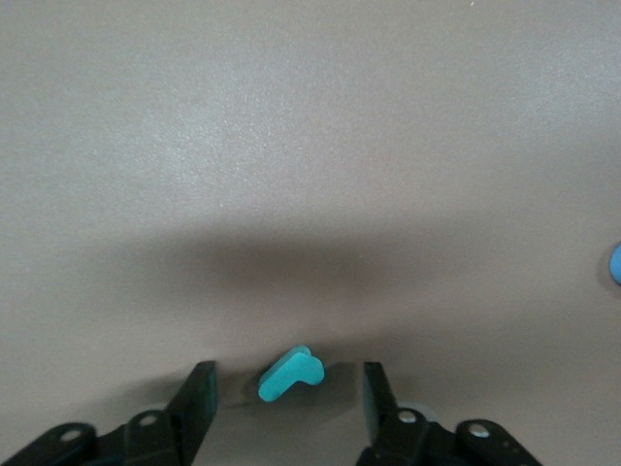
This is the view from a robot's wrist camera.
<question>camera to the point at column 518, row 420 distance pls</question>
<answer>About 17.5 cm.</answer>
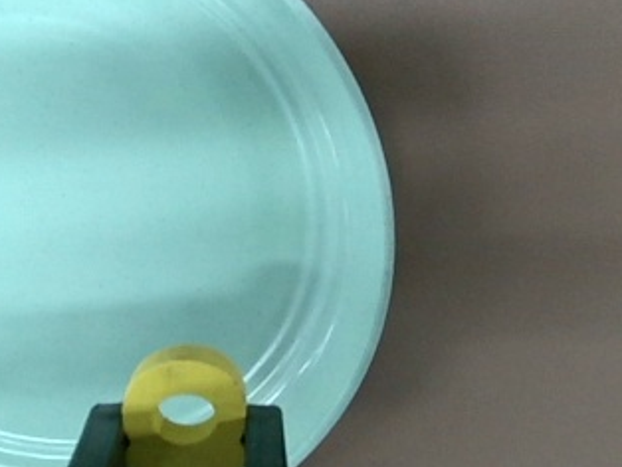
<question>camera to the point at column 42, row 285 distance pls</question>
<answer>About 22.3 cm.</answer>
